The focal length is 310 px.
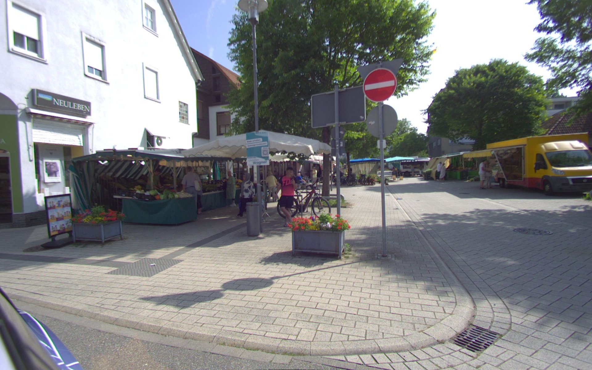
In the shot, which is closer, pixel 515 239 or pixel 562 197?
pixel 515 239

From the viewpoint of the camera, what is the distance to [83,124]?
11.4m

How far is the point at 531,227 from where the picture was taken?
24.8ft

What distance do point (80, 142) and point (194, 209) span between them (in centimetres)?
564

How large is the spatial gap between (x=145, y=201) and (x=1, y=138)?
4.62 meters

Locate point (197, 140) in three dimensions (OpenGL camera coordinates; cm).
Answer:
(-666, 297, -2183)

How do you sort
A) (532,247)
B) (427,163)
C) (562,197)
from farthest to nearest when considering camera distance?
(427,163), (562,197), (532,247)

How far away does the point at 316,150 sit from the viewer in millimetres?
8128

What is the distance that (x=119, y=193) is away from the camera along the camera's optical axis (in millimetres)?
11587

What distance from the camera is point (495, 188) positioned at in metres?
19.0

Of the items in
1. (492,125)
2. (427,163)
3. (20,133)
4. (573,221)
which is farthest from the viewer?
(427,163)

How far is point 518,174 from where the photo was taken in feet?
51.9

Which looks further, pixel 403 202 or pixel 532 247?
pixel 403 202

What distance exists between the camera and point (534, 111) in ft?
73.9

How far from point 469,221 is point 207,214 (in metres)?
8.77

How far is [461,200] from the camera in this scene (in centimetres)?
1391

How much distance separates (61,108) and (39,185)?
2740 millimetres

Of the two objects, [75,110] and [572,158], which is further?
[572,158]

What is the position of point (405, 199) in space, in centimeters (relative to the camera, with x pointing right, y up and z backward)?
(584, -79, -1578)

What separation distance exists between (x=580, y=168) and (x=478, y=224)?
345 inches

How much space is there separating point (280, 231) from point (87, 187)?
7.29 meters

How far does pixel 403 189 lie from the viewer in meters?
22.8

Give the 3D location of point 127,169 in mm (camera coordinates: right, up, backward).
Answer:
(-6686, 569, -12557)
